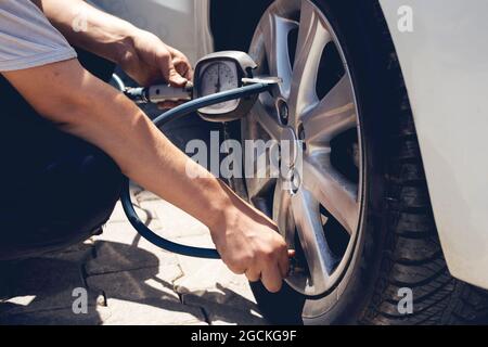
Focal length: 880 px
the tire pressure gauge z distance from camera	4 ft.
distance from camera to the gauge dial	4 ft.
the paving stone seen at <153, 313> minus point <231, 243> depth	1 ft.
the wheel spoke seen at <312, 240> observed depth	4 ft.
